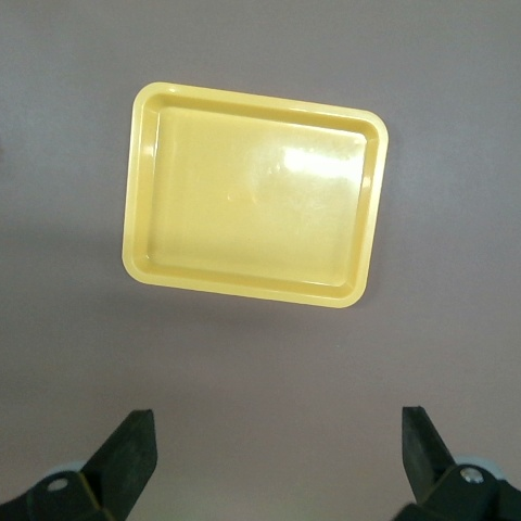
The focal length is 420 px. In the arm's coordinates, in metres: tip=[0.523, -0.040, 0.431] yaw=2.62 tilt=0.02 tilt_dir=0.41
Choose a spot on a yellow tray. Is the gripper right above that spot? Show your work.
Yellow tray: at (254, 190)
Going straight down, the gripper lands at: (299, 263)
Gap right in the image: about -0.061 m
Gap up in the image: about 0.102 m
Image right, in the arm's axes = (cos(yaw), sin(yaw)) = (cos(2.62), sin(2.62)) = (-0.867, 0.498)
Image up, in the arm's axes = (-sin(yaw), cos(yaw)) = (-0.498, -0.867)
Move = gap right * image right + gap up * image up = -0.061 * (-0.867, 0.498) + 0.102 * (-0.498, -0.867) = (0.002, -0.119) m
Goal = tip + move = (0.523, -0.040) + (0.002, -0.119) = (0.525, -0.159) m
Length of the move = sqrt(0.002^2 + (-0.119)^2) = 0.119 m
Lined up (within 0.02 m)? 0.119 >= 0.02, so no
